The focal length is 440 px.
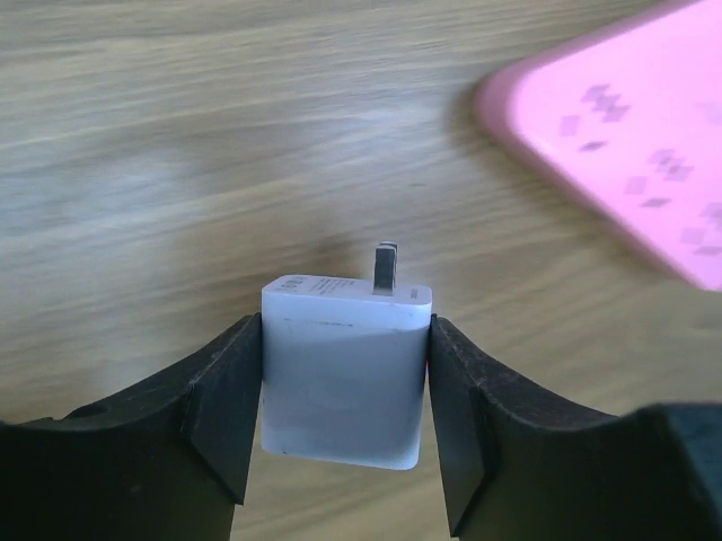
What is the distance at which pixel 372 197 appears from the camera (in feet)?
0.594

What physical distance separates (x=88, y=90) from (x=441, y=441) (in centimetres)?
15.8

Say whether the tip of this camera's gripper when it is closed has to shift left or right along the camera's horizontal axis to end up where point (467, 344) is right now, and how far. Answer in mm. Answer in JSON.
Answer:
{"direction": "right", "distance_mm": 33}

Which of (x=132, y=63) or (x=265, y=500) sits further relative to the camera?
(x=265, y=500)

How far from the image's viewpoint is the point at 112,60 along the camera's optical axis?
0.480ft

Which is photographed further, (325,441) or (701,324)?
(701,324)

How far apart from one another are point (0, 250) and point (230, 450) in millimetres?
114

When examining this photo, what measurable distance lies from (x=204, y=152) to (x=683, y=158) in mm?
187

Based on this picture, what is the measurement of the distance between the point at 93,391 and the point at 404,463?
121 mm

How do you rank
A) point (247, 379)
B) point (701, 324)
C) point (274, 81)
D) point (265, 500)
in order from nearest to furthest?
point (247, 379) < point (274, 81) < point (265, 500) < point (701, 324)

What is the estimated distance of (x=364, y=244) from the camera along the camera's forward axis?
184 millimetres

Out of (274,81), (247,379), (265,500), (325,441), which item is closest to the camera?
(247,379)

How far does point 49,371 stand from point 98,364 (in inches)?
0.66

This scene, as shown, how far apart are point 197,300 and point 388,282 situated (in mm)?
78

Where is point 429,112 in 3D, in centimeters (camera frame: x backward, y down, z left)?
(-18.0, -6.7, -2.7)

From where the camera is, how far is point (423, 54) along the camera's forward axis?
0.174 metres

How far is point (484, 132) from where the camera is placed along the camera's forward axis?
18.8cm

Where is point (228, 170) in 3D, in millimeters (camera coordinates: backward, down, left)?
(-164, -39, 50)

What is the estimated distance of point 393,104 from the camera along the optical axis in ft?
0.574

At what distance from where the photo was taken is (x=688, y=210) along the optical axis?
186mm

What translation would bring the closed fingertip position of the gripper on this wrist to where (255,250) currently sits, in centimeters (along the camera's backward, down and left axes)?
(-2.3, -2.6, 3.7)

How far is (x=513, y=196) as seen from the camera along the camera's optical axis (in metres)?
0.199

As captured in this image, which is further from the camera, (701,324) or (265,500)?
(701,324)

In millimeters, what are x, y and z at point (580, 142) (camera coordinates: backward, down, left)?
(-166, -51, -82)

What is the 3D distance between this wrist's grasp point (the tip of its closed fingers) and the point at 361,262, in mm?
43

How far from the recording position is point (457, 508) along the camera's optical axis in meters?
0.098

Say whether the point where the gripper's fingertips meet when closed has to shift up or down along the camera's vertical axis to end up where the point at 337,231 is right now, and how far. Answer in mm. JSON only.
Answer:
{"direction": "up", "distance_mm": 35}
